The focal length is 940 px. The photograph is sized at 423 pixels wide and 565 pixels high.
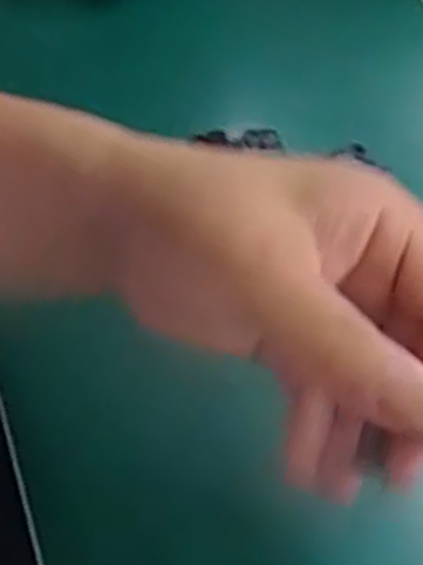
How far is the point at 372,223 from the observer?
27.6 centimetres

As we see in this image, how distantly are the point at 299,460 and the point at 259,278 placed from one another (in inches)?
2.46

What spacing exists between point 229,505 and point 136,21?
44.9 cm

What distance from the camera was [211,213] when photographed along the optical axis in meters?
0.26

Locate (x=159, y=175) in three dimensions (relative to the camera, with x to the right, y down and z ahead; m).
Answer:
(-0.016, -0.032, 0.282)

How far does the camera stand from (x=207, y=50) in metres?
0.71

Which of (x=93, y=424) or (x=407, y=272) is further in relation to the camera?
(x=93, y=424)

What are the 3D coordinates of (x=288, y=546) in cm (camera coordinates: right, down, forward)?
(2.9, 9.9, 36.9)

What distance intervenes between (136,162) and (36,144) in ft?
0.14

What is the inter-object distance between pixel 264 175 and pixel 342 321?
53 mm

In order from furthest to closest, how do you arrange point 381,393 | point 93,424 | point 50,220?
point 93,424 → point 50,220 → point 381,393

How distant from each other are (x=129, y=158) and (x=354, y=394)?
0.10 meters

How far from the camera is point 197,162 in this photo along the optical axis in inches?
11.10

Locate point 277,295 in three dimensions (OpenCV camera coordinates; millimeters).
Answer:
(17, 3, 252)

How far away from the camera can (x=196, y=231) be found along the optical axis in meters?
0.27

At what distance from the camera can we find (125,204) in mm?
285

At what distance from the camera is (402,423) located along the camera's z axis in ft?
0.81

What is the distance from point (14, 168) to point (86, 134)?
0.094 ft

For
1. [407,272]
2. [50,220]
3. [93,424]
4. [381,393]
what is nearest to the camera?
[381,393]

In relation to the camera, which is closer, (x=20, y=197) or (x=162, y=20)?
(x=20, y=197)

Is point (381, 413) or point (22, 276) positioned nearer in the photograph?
point (381, 413)

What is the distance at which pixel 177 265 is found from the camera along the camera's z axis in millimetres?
268

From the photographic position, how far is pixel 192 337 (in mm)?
312
